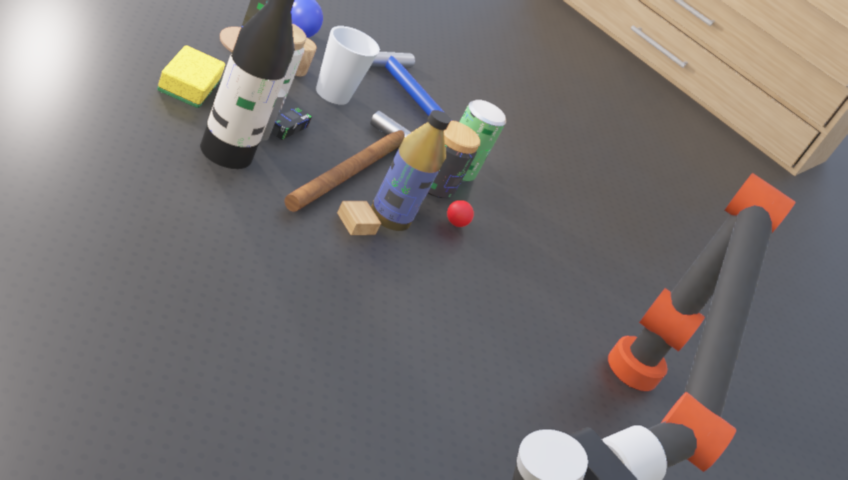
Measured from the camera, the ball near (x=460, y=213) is five feet away.
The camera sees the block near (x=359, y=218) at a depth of four feet.
